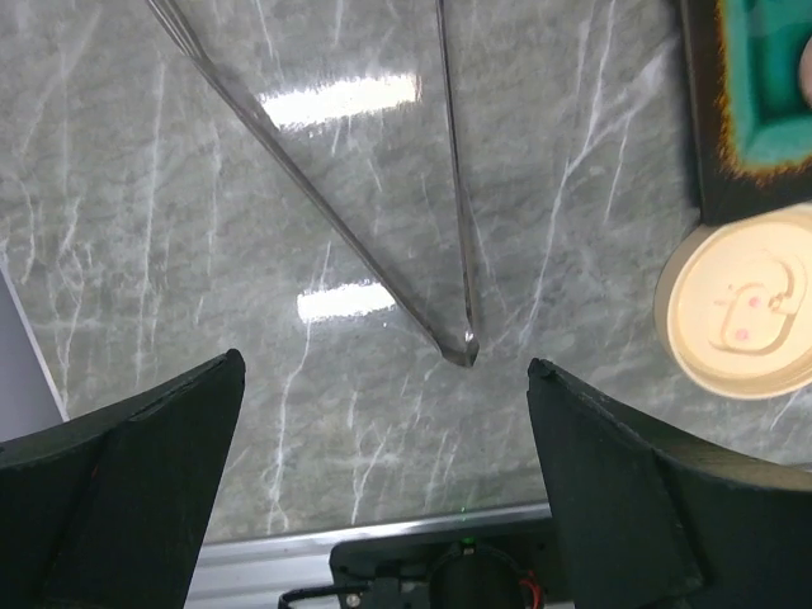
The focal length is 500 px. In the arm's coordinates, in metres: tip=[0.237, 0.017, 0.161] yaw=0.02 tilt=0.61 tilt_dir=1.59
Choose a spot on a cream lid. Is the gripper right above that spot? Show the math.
Cream lid: at (742, 311)
Going straight down, the gripper lands at: (397, 268)
Gap right in the picture ≈ 0.210 m
Gap up in the picture ≈ -0.023 m
Picture right, in the arm's axes = (cos(yaw), sin(yaw)) = (cos(0.02), sin(0.02)) = (1.000, 0.020)
Picture up, in the arm's axes = (-sin(yaw), cos(yaw)) = (-0.020, 1.000)
Move = gap right × picture right + gap up × picture up = 0.210 × (1.000, 0.020) + (-0.023) × (-0.020, 1.000) = (0.210, -0.019) m
New position = tip + move = (0.237, 0.017) + (0.210, -0.019) = (0.447, -0.002) m
Distance to move = √(0.210² + (-0.019)²) = 0.211 m
Lined up (within 0.02 m)? 0.211 ≥ 0.02, so no
